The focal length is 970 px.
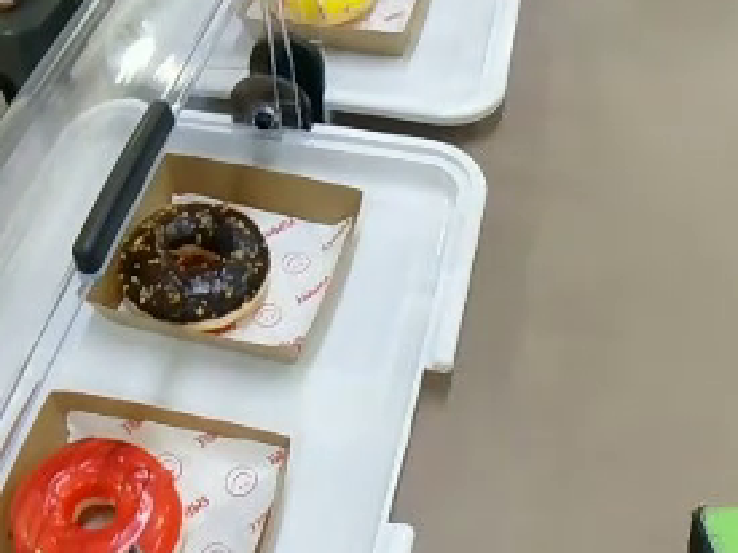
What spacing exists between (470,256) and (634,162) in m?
0.17

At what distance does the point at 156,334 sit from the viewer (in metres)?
0.55

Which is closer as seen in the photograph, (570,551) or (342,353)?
(570,551)

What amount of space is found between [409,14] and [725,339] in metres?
0.36

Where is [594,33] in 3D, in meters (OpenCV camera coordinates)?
(0.184, -0.197, 0.761)

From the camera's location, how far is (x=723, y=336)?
1.892 ft

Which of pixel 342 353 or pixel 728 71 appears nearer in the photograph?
pixel 342 353

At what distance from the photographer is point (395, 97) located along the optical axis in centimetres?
67.3

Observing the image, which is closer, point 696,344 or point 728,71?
point 696,344

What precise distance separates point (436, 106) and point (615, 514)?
30.8 cm

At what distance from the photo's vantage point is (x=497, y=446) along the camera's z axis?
0.53 meters

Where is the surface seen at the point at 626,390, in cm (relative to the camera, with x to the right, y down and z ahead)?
(15.1, 6.6, 55.3)

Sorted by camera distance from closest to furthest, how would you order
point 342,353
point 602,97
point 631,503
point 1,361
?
1. point 1,361
2. point 631,503
3. point 342,353
4. point 602,97

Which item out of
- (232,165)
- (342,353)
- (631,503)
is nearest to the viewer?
(631,503)

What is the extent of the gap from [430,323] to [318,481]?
11.2 cm

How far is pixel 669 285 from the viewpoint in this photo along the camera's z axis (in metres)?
0.60

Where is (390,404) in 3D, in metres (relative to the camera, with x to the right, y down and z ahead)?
(0.012, 0.070, 0.534)

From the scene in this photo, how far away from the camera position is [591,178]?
0.66m

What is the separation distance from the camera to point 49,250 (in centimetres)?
39.2

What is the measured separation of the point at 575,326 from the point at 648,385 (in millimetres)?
58

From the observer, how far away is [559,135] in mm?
686

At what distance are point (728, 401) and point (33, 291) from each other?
1.294ft

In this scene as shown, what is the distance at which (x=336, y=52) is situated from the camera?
727 mm
